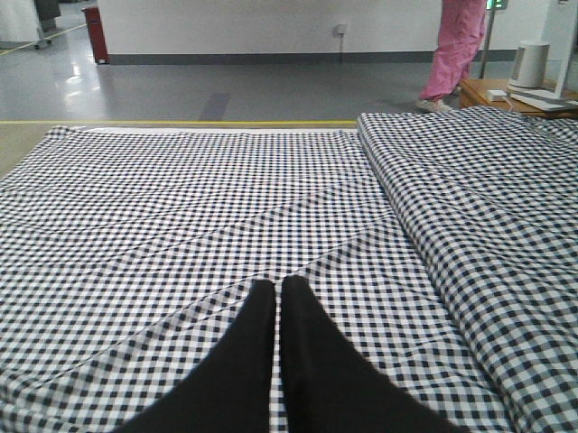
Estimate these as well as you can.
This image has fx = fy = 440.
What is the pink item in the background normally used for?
Clothing the legs
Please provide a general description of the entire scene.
A black-and-white checkered fabric covers a broad surface, with part of a dark gripper visible at the bottom of the view. Behind it are a grey floor, a pale low partition with a dark top edge, and a thin yellow strip. A person in pink trousers stands in the background towards the right, near a wooden surface.
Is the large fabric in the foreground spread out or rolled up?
Spread out
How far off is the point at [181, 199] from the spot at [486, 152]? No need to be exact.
30 in
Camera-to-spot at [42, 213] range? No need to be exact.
42 in
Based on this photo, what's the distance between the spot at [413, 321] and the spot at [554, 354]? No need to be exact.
8 in
